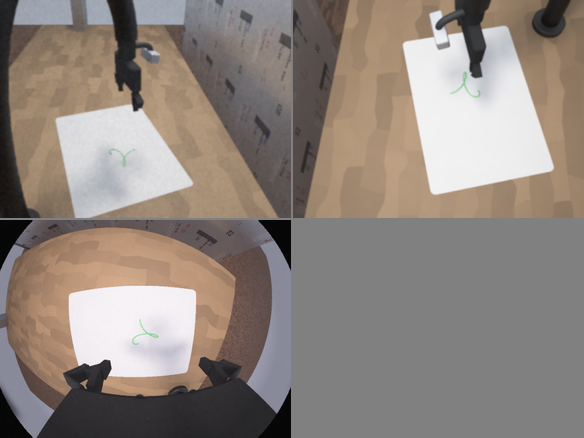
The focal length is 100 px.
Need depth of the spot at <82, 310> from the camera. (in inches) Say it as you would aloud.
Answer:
ten inches
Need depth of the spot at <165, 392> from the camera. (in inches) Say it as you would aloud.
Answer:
fourteen inches
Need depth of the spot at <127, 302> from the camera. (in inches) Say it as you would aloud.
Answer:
ten inches
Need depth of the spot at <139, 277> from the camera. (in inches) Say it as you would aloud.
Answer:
ten inches
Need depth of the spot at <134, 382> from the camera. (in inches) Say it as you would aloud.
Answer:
thirteen inches
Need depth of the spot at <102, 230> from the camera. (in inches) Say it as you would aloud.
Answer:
eight inches
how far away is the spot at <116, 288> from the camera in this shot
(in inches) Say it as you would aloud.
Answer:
ten inches
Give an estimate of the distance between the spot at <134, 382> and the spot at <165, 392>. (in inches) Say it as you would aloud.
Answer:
six inches
